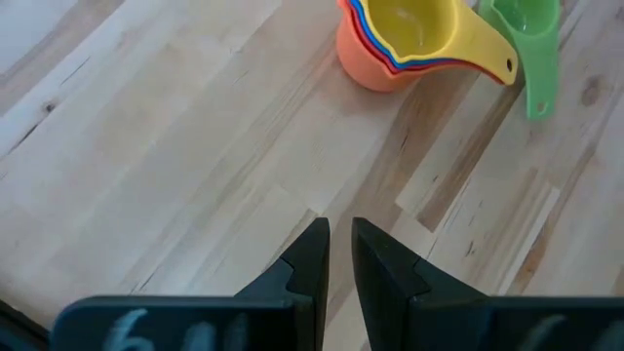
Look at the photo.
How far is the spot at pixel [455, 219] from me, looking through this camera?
About 28.0 cm
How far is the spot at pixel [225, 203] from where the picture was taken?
About 24.3 cm
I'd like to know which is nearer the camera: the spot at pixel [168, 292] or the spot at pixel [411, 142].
The spot at pixel [168, 292]
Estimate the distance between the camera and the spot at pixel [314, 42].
About 27.0 cm
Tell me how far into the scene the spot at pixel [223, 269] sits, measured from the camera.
About 23.8 cm
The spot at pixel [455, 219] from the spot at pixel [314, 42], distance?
About 19.9 cm
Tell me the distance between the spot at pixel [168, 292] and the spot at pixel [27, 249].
About 9.7 cm
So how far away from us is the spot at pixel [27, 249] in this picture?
About 21.4 cm
